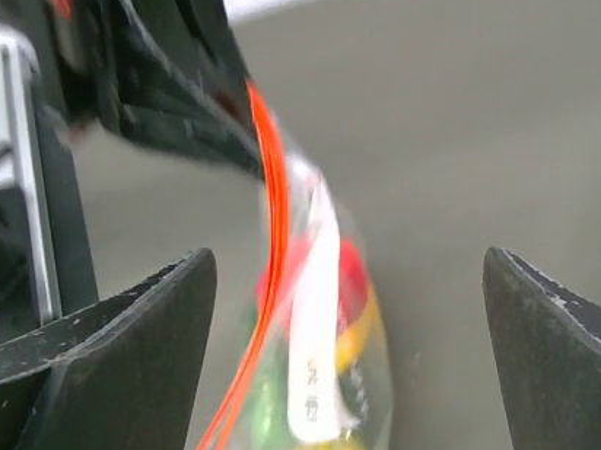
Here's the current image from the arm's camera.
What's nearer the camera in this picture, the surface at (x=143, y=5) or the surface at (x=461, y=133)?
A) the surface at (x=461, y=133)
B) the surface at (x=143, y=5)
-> B)
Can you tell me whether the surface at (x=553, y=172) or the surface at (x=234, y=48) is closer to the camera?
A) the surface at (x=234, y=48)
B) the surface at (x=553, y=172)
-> A)
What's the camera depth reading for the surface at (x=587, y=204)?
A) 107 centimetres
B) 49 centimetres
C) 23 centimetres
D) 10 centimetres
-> B)
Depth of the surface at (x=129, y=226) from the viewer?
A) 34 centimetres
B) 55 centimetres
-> B)
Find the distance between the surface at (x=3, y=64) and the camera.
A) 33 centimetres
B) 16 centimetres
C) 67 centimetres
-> C)
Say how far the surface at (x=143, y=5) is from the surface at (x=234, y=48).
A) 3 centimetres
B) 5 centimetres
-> B)
